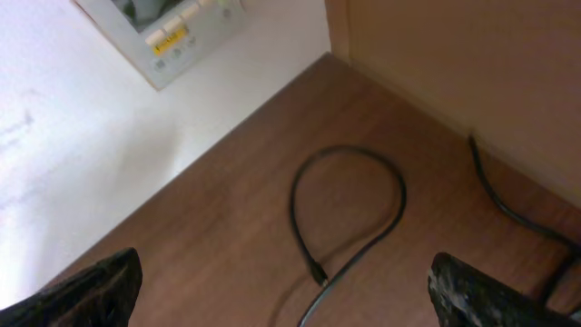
[request] When you look at this picture and think about how far things are from the camera, which would you say is nearer, pixel column 112, row 312 or pixel column 120, row 79?
[reply] pixel column 112, row 312
[request] Depth reading at pixel column 322, row 200? Answer in meters. Number only.
[reply] 0.359
[request] What's the z-distance of pixel column 408, row 264 from the camera? Answer in meters. Number only.
[reply] 0.305
[request] Which one's further back, pixel column 302, row 162 or pixel column 292, row 285?
[reply] pixel column 302, row 162
[request] please estimate depth for pixel column 344, row 143
Answer in meters. Number only.
[reply] 0.388
